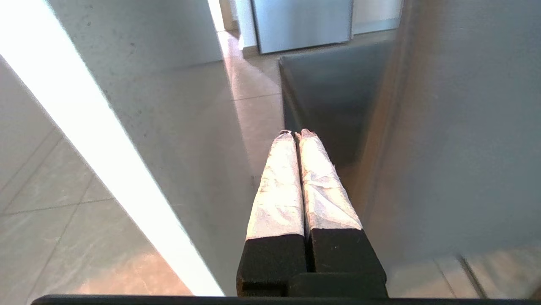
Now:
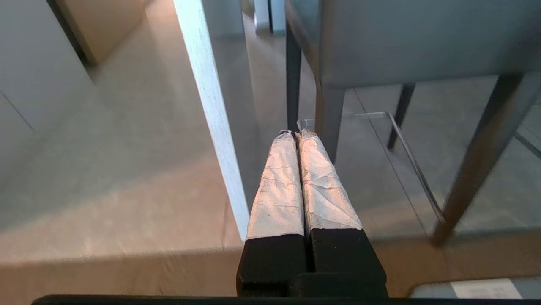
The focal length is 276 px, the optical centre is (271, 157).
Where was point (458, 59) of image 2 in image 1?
out of view
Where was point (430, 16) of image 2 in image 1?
out of view
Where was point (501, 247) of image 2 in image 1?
out of view
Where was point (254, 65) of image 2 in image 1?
[243, 96]
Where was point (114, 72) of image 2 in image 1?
hidden
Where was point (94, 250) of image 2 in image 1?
out of view
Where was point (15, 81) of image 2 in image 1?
out of view
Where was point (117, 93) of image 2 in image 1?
hidden
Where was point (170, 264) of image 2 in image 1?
out of view
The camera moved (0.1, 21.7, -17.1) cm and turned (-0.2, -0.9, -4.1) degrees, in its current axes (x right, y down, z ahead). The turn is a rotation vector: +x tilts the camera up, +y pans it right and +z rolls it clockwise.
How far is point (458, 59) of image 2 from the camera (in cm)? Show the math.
Same point in image 1: out of view, so can't triangulate
Estimated depth: about 39.9 cm
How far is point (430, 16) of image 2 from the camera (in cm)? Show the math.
Same point in image 1: out of view, so can't triangulate
Estimated depth: about 35.1 cm
